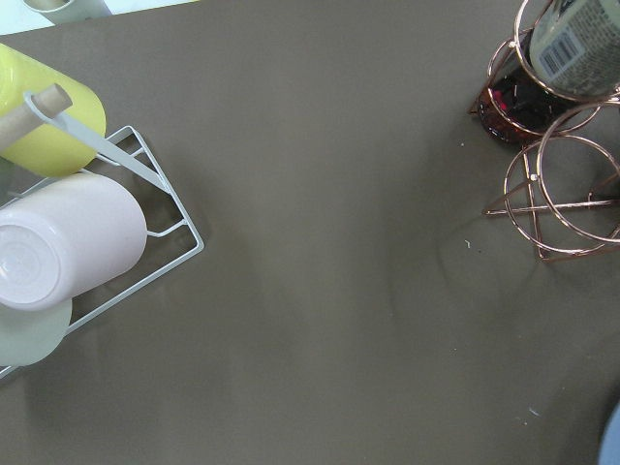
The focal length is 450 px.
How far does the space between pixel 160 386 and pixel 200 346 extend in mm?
47

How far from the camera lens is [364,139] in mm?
398

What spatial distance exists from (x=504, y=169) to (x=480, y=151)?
0.024m

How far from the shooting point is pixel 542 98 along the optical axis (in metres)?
0.300

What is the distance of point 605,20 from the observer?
0.217 metres

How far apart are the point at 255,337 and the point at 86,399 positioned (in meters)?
0.155

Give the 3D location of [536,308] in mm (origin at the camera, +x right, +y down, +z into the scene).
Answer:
(184, 60, 367)

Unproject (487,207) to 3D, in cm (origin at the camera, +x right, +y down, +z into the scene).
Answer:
(14.6, -2.3, 37.1)

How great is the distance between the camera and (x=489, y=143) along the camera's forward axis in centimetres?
38.9

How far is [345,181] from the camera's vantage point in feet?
1.293

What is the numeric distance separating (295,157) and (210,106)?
0.094 m

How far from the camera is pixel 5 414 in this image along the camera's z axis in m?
0.389

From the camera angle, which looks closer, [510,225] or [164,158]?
[510,225]

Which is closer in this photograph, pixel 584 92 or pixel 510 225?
pixel 584 92

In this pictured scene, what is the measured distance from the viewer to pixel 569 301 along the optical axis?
36.5 centimetres

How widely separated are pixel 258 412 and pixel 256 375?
30 mm

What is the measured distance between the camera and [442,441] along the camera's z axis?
1.175 feet

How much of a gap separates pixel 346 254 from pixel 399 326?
0.075 meters

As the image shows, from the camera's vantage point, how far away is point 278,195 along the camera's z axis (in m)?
0.397

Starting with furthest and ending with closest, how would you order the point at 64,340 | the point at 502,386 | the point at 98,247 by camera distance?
the point at 64,340 → the point at 502,386 → the point at 98,247

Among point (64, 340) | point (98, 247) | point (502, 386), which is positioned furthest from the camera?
point (64, 340)

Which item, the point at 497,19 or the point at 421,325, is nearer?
the point at 421,325

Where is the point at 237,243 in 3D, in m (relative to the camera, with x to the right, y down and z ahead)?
(-0.063, 0.007, 0.394)
